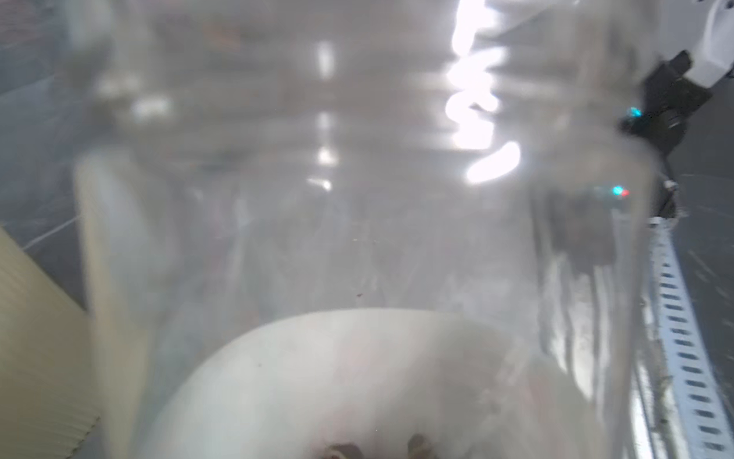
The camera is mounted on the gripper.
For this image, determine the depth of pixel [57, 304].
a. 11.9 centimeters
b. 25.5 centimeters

b. 25.5 centimeters

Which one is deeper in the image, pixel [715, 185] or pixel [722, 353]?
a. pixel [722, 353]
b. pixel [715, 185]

b. pixel [715, 185]

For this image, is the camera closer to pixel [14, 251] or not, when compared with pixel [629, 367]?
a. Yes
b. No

a. Yes

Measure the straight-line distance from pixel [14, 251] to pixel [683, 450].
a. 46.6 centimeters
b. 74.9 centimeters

a. 46.6 centimeters

